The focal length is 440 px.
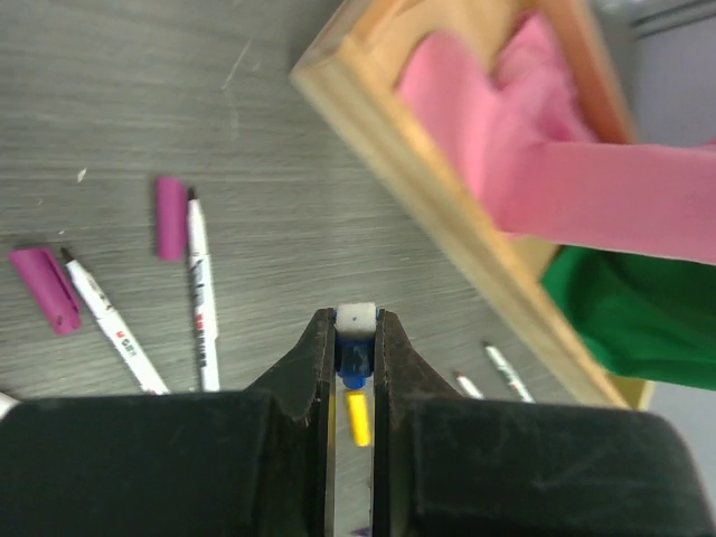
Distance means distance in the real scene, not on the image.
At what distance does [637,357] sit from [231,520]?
48.0 cm

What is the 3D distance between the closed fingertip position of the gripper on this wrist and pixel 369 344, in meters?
0.027

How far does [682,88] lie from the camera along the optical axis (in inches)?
22.44

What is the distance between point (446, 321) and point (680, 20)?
535 millimetres

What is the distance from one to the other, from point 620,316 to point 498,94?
254 mm

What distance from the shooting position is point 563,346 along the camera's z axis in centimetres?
41.0

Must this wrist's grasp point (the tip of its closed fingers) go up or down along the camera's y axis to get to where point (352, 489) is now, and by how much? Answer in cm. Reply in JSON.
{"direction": "down", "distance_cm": 14.6}

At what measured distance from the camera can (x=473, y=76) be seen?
30.8cm

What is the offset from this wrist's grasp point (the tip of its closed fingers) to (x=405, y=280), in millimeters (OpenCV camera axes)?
(39, -9, 190)

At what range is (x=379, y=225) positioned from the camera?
1.045 ft

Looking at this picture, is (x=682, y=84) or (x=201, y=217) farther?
(x=682, y=84)

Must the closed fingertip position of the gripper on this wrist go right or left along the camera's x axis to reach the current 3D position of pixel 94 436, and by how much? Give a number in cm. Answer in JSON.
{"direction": "left", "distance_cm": 1.7}

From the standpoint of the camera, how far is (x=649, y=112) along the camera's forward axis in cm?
59.9

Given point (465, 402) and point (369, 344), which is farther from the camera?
point (369, 344)

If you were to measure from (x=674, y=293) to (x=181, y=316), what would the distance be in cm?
44.3

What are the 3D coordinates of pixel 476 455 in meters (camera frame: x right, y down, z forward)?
(0.009, 0.014, 0.033)

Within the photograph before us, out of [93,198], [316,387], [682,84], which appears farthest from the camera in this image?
[682,84]

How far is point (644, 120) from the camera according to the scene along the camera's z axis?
603 millimetres

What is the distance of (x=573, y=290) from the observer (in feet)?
1.540

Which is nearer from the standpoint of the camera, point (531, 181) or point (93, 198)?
point (93, 198)

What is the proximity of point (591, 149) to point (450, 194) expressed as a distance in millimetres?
108

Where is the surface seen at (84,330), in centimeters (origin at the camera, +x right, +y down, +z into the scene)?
(-13.2, 2.9, 20.9)

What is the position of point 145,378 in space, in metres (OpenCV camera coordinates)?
(-0.108, 0.055, 0.221)

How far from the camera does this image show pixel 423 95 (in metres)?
0.320

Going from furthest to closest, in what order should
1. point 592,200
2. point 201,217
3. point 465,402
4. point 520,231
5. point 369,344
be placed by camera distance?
point 520,231
point 592,200
point 201,217
point 369,344
point 465,402

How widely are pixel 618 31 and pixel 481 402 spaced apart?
2.229ft

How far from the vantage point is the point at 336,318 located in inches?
5.19
